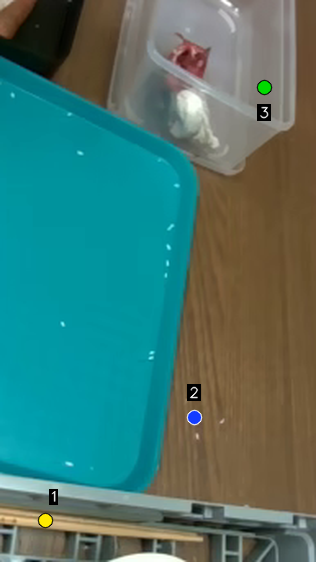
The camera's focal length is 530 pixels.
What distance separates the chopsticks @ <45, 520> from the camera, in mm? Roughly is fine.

391 millimetres

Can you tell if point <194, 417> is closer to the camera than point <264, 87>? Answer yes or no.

yes

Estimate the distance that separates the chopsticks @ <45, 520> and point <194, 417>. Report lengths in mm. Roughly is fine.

189 millimetres

